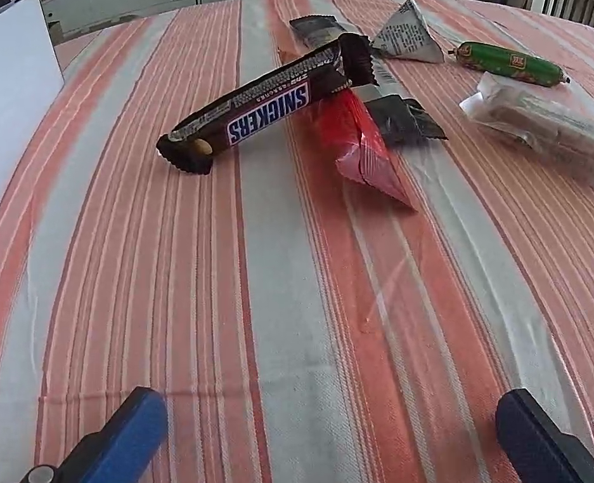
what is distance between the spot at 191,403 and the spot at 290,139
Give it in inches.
5.6 in
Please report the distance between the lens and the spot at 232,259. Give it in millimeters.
151 mm
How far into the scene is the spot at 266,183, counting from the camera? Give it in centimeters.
18.0 cm
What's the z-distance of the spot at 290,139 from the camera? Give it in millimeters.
204 mm
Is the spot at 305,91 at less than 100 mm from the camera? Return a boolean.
false
